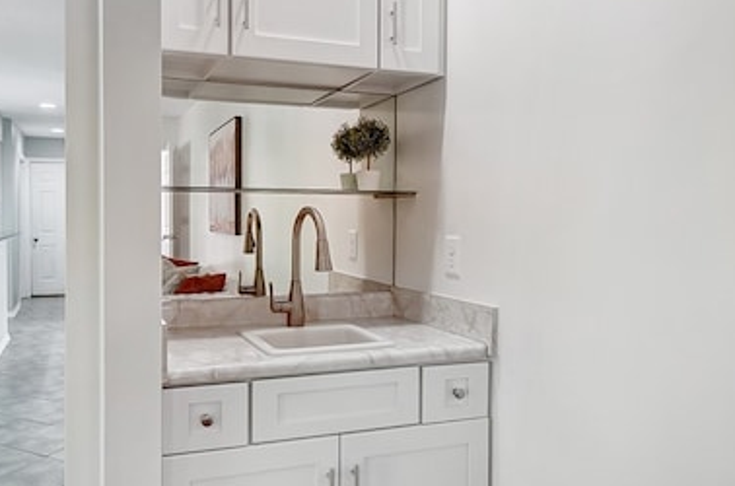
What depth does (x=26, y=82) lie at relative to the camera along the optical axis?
201 inches

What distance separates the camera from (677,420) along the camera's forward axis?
1348 millimetres

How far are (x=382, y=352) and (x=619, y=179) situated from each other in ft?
2.44

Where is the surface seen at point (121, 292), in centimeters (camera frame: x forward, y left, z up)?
(137, 58, -12)

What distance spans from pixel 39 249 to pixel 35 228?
329mm

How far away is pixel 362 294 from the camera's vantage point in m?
2.29

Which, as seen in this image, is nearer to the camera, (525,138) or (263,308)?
(525,138)

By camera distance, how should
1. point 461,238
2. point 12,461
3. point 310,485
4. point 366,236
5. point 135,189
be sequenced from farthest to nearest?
1. point 12,461
2. point 366,236
3. point 461,238
4. point 310,485
5. point 135,189

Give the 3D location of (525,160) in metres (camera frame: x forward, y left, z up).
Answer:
(1.70, -0.42, 0.23)

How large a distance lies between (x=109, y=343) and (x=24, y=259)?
8.22 m

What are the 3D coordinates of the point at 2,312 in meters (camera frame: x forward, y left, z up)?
(5.61, 3.58, -0.68)

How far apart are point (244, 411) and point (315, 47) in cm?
109

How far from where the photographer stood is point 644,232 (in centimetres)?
139

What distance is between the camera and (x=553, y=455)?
1651 mm

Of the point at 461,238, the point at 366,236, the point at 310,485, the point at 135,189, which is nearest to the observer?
the point at 135,189

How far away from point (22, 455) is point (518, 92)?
9.89ft

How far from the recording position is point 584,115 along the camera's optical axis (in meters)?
1.53

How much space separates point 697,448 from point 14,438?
337cm

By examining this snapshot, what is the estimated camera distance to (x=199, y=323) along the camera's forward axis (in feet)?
6.73

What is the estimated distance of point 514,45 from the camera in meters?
1.73

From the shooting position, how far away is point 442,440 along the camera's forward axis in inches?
70.7

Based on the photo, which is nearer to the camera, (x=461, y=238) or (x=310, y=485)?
(x=310, y=485)
